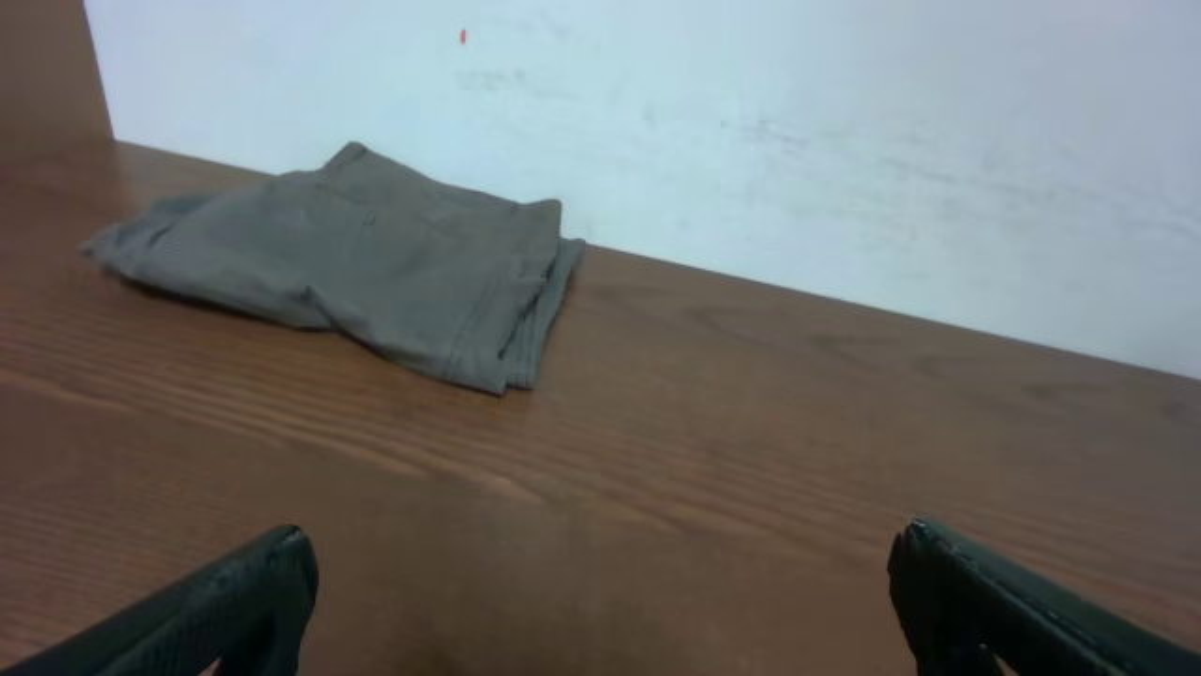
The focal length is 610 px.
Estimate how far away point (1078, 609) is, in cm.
6.7
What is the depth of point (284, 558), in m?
0.09
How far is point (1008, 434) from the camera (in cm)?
46.7
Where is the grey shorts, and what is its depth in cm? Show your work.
Position in the image: (348, 265)
Edge pixels: (195, 195), (559, 309)
Apparent size = √((559 - 195)² + (309 - 195)²) = 381 px
Physical size ≈ 26.8 cm
Depth = focal length · physical size / apparent size = 610 · 26.8 / 381 = 42.9 cm
